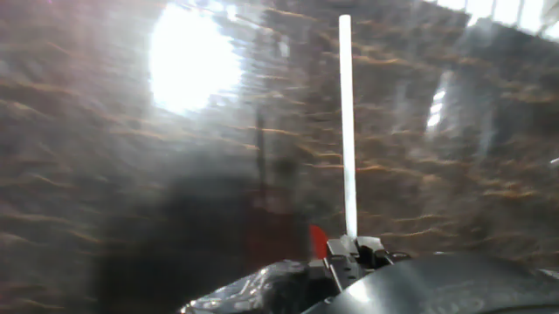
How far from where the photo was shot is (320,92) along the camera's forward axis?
49.6cm

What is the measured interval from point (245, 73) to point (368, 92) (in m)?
0.155

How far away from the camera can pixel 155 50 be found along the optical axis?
1.558 feet

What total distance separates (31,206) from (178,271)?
0.647 feet

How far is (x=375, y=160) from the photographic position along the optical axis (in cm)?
51.1

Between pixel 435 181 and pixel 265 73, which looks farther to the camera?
pixel 435 181

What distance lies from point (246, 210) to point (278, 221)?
0.142 feet

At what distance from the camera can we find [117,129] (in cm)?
48.4

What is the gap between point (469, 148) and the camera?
51.8 centimetres

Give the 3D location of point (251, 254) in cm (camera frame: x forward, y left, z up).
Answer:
(51.5, 4.3, -12.3)

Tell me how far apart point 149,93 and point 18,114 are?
0.513ft

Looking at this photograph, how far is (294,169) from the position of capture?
505 mm

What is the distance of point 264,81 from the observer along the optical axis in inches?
19.26

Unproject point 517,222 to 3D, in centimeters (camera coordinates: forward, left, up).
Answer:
(53.4, -31.2, -8.5)

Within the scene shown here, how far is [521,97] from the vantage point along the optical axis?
514mm

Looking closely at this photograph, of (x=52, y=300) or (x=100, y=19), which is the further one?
(x=52, y=300)

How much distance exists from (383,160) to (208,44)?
263 millimetres

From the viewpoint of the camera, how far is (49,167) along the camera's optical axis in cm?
48.4

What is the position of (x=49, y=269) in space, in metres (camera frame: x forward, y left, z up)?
(0.500, 0.297, -0.138)

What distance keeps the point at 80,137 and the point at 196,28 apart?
193mm
